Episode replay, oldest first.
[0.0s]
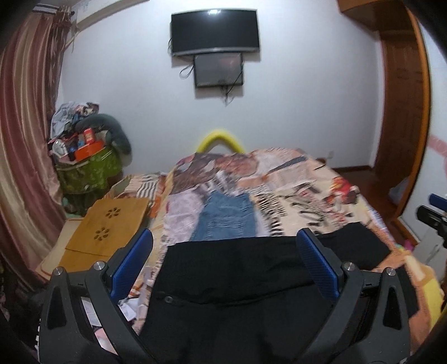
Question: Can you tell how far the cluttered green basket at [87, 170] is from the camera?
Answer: Approx. 1072 millimetres

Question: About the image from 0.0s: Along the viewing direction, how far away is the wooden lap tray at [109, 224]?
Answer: Approx. 586 millimetres

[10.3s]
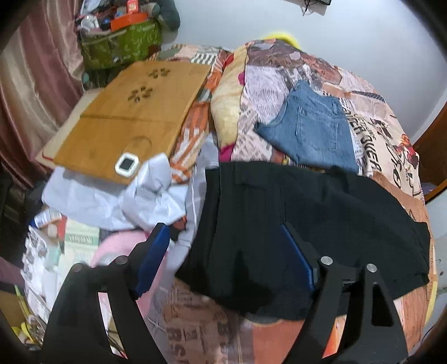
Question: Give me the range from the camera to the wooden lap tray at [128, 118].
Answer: Approx. 356 millimetres

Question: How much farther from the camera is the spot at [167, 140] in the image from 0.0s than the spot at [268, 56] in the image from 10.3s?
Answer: 1017 millimetres

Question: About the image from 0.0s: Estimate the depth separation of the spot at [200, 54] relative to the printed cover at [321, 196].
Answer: Approx. 505 millimetres

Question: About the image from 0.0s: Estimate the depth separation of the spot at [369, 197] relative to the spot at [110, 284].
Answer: Approx. 1272 millimetres

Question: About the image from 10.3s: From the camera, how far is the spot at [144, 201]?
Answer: Approx. 261 millimetres

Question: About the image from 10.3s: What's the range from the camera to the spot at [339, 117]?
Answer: Approx. 390 millimetres

